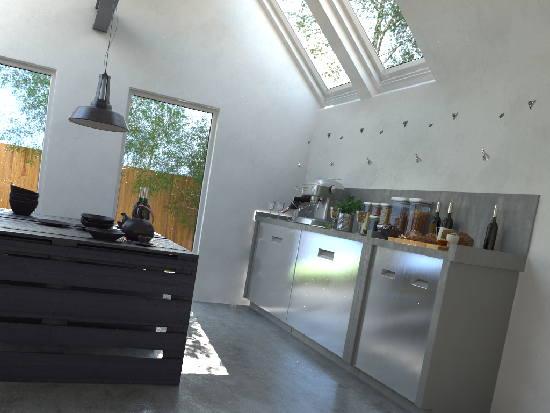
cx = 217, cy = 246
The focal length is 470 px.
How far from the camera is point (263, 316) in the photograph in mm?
5057

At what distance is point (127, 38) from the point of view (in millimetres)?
4655

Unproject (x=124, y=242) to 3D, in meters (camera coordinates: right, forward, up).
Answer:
(-0.54, 2.75, 0.02)

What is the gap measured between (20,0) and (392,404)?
4570mm

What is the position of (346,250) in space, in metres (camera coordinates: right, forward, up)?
(1.02, 3.71, -0.03)

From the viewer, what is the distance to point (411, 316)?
9.80ft

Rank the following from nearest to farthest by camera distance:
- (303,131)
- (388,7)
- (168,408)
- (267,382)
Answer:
1. (168,408)
2. (267,382)
3. (388,7)
4. (303,131)

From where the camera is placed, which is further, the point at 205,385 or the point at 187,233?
the point at 187,233

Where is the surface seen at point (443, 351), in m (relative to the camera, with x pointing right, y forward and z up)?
(1.34, 2.80, -0.62)

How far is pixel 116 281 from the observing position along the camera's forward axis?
8.55 ft

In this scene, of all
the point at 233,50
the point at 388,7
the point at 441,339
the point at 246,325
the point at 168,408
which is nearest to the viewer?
the point at 168,408

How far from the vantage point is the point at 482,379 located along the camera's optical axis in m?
2.94

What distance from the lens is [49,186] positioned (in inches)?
181

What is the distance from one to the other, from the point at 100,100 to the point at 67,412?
208 cm

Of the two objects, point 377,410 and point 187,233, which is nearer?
point 377,410

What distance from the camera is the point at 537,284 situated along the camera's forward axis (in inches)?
110

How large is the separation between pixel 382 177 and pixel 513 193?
1321 millimetres

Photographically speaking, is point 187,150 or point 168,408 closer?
point 168,408

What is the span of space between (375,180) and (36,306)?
3.18 metres

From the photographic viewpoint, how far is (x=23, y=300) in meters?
2.46

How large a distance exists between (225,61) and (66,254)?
3.35 meters

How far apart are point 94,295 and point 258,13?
3.90 meters

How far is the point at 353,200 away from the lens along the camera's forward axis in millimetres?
4417
